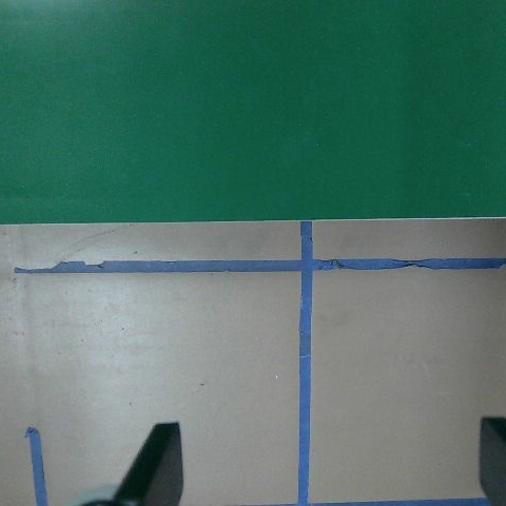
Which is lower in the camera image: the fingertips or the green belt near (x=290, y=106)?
the fingertips
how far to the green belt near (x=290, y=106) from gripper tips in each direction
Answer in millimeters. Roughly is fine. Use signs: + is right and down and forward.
(-13, -141, 185)
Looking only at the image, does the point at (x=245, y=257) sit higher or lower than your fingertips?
higher
